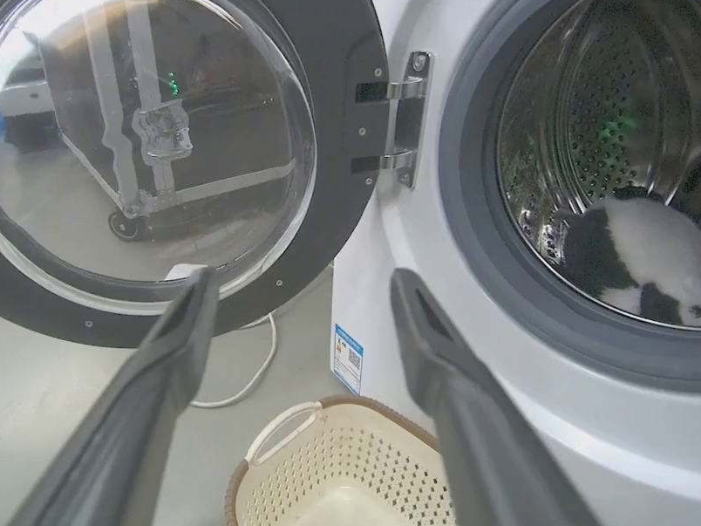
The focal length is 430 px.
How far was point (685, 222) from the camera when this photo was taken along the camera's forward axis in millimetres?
544

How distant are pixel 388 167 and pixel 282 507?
445mm

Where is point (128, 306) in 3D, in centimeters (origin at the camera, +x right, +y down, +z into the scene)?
(-19.9, 4.0, 36.2)

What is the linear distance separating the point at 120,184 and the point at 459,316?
373mm

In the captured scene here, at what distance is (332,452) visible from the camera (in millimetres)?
582

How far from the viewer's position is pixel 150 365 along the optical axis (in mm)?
75

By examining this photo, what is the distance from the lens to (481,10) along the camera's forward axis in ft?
1.234

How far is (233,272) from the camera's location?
1.259 feet

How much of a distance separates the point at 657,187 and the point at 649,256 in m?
0.182

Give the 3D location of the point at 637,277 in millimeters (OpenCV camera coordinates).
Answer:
(328, 17, 529)

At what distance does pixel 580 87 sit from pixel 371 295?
44.6cm

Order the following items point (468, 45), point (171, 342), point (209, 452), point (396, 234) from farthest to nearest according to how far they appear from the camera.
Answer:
point (209, 452)
point (396, 234)
point (468, 45)
point (171, 342)

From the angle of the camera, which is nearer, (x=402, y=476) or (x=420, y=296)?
(x=420, y=296)

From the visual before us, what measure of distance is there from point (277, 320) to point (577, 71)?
0.684 m

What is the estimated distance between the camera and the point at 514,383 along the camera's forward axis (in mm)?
463

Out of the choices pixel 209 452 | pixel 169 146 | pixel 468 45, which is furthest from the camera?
pixel 209 452

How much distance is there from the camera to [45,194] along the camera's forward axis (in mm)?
317

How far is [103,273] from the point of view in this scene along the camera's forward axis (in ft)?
1.173

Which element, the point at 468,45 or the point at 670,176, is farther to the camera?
the point at 670,176

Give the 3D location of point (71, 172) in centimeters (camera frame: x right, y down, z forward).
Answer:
(-22.6, -7.4, 31.7)

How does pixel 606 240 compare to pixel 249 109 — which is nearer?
pixel 249 109

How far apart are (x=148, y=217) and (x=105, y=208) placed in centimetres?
3.5

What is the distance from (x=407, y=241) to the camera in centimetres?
52.8
